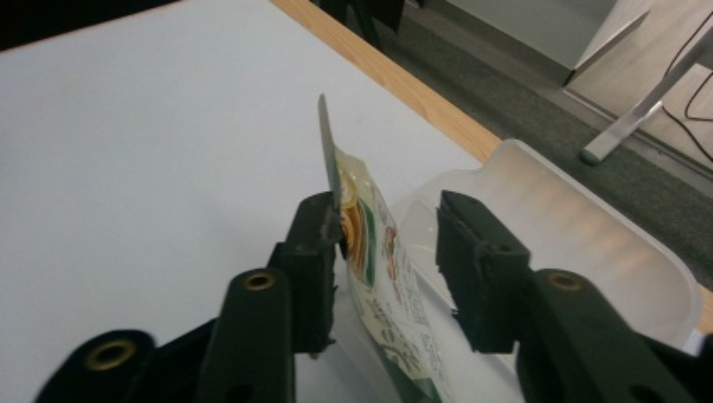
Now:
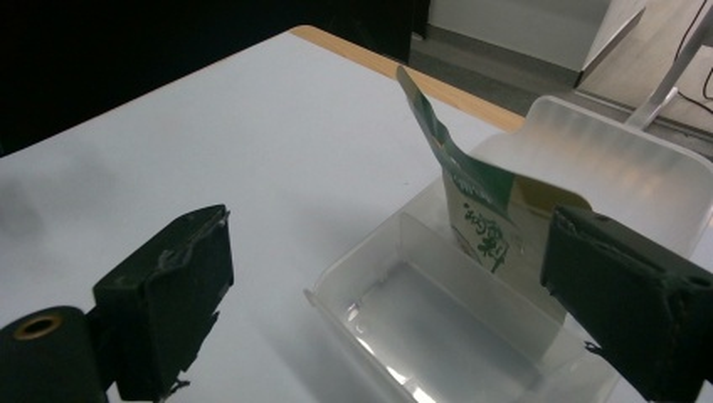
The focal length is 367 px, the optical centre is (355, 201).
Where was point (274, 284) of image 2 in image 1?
[157, 323]
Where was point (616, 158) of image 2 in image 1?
[585, 231]
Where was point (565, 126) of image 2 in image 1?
[535, 180]
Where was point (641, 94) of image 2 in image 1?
[626, 103]
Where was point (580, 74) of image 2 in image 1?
[572, 73]
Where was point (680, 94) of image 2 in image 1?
[663, 109]
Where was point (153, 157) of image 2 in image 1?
[44, 126]
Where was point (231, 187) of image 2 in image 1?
[132, 182]
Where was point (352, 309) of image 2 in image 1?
hidden
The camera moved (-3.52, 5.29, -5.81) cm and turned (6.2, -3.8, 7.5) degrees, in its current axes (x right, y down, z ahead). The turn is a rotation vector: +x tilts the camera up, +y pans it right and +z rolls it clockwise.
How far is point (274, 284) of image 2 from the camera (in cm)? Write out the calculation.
In image 1: (157, 323)
Lens distortion: small
Corrected for the turn = (157, 323) rotated by (-6.2, 3.8, -7.5) degrees = (199, 388)
Disparity in y = 388 - 284 = 104 px
Pixels from centre = 388 - 201 = 187 px
Depth = (focal length · move down - pixels from centre · move ahead) / disparity = (367 · 5.29 - 187 · (-5.81)) / 104 = (1941.43 - (-1086.47)) / 104 = 3027.9 / 104 = 29.1 cm
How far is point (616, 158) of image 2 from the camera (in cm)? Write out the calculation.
In image 1: (585, 231)
Lens distortion: small
Corrected for the turn = (585, 231) rotated by (-6.2, 3.8, -7.5) degrees = (628, 240)
Disparity in y = 240 - 158 = 82 px
Pixels from centre = 240 - 201 = 39 px
Depth = (focal length · move down - pixels from centre · move ahead) / disparity = (367 · 5.29 - 39 · (-5.81)) / 82 = (1941.43 - (-226.59)) / 82 = 2168.02 / 82 = 26.4 cm
